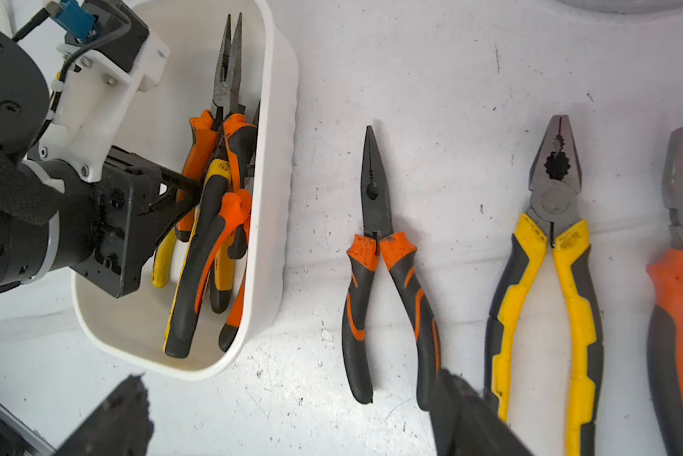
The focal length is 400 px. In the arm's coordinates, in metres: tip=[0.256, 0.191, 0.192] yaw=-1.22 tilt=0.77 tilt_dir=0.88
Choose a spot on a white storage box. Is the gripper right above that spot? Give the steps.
White storage box: at (281, 70)
Spot straight below the gripper: (415, 311)
Error right in the picture ≈ -0.072 m
Error up in the picture ≈ 0.140 m
Picture right, in the arm's axes = (cos(yaw), sin(yaw)) = (cos(-1.22), sin(-1.22)) = (0.344, -0.939)
Picture up, in the arm's axes = (-sin(yaw), cos(yaw)) = (0.939, 0.344)
Move = error right × picture right + error up × picture up = -0.072 × (0.344, -0.939) + 0.140 × (0.939, 0.344) = (0.107, 0.116) m
Goal = tip + move = (0.256, 0.191) + (0.107, 0.116) = (0.363, 0.307) m
Length of the move = √(0.107² + 0.116²) = 0.158 m
Lined up (within 0.02 m)? 0.158 ≥ 0.02, so no
